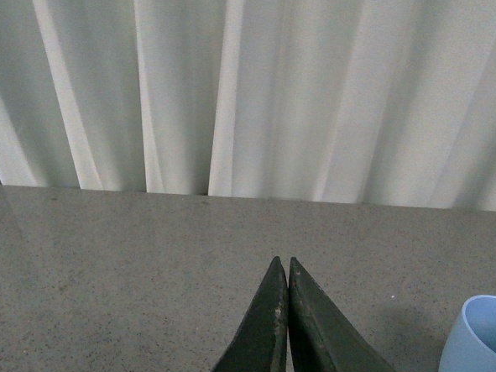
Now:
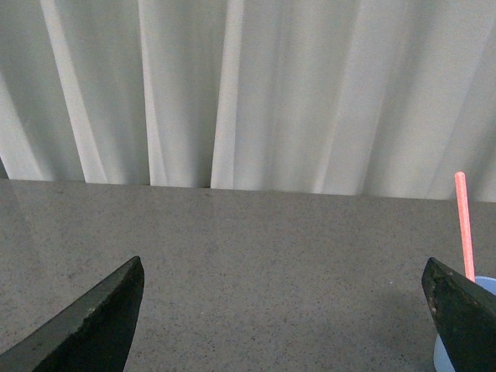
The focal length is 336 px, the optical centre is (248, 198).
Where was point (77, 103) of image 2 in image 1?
[71, 108]
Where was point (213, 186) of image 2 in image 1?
[211, 194]
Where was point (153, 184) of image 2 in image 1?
[149, 191]
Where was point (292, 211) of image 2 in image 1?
[291, 219]
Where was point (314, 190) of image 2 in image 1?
[314, 198]
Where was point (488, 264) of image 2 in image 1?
[492, 277]
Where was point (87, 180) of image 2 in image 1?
[82, 187]
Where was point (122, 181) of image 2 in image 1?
[118, 188]
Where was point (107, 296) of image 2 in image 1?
on the gripper
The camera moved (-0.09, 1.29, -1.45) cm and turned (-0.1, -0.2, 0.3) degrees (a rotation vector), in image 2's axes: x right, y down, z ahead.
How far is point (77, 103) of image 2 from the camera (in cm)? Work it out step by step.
In image 1: (71, 108)
Lens distortion: small
With the camera's turn undone = (71, 108) rotated by (0.1, 0.2, -0.3) degrees = (72, 108)
Parallax in x = 72 - 77 = -5 px, too small to triangulate
Estimated depth ~ 56.1 cm
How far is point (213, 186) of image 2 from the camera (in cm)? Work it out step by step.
In image 1: (211, 194)
Lens distortion: small
With the camera's turn undone = (211, 194) rotated by (0.1, 0.2, -0.3) degrees = (212, 194)
Parallax in y = 194 - 186 = 8 px, too small to triangulate
Estimated depth ~ 67.3 cm
